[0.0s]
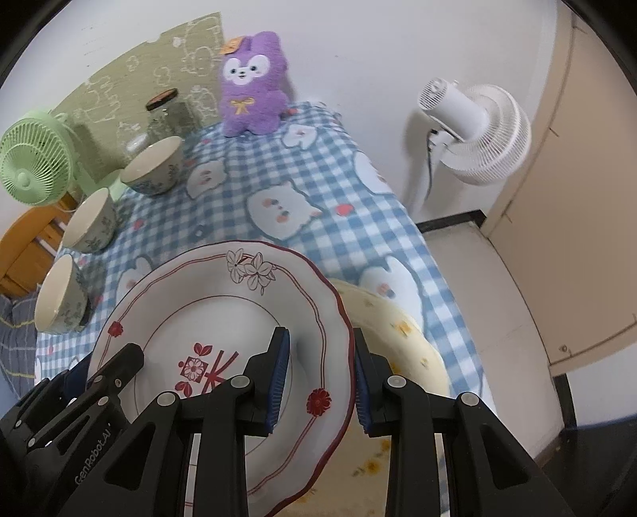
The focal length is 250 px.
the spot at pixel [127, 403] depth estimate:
4 in
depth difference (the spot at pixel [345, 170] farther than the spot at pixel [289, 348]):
8 in
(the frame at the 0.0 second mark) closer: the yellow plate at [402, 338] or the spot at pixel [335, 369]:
the spot at pixel [335, 369]
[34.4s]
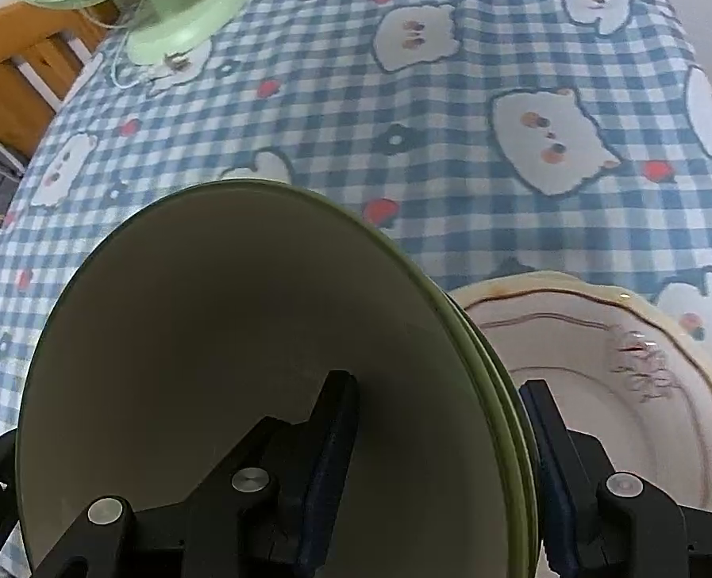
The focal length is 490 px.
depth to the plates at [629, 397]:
8 in
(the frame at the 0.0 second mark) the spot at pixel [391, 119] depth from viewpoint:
22 in
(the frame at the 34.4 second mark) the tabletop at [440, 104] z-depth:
14 in
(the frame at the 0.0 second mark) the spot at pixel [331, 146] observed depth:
14 in
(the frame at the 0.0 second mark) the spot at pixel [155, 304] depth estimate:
6 in
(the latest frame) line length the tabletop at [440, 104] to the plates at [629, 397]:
10 in
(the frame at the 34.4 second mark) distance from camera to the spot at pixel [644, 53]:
13 in
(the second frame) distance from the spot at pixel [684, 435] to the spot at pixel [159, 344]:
8 in
